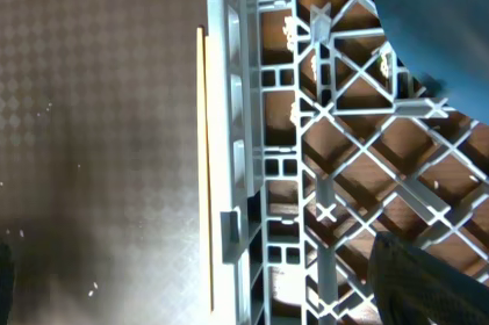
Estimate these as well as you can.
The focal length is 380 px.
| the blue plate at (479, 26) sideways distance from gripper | right: 128 millimeters |
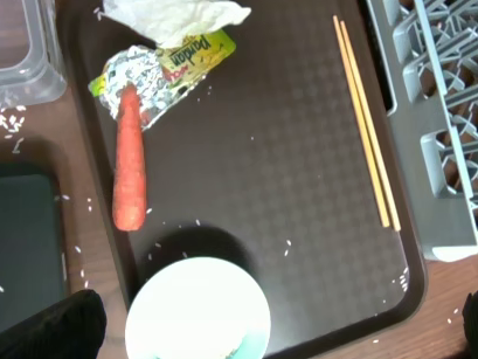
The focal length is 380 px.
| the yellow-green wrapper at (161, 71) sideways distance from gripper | left: 118 millimeters |
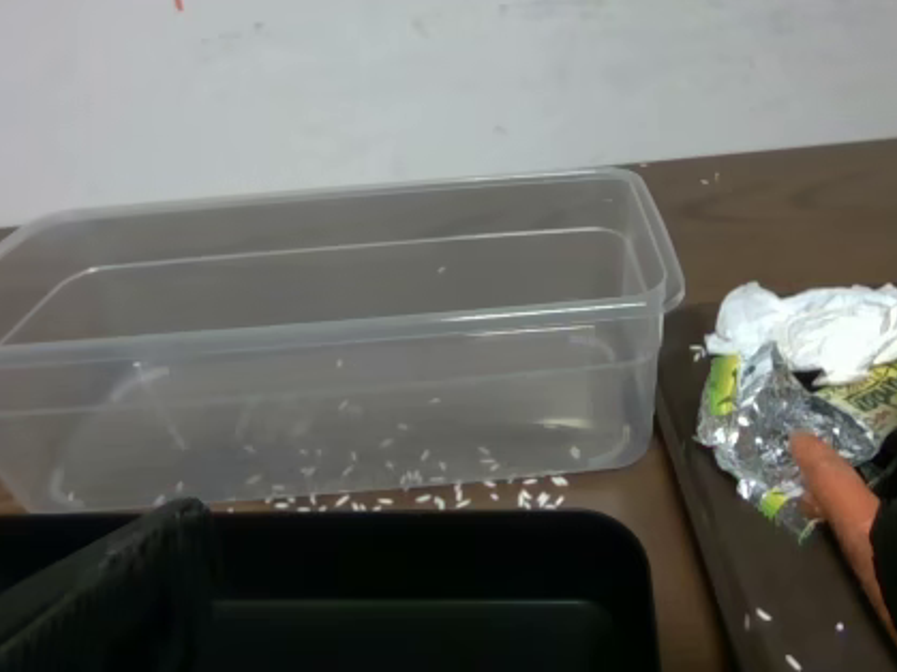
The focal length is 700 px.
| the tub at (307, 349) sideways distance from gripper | left: 92 millimeters |
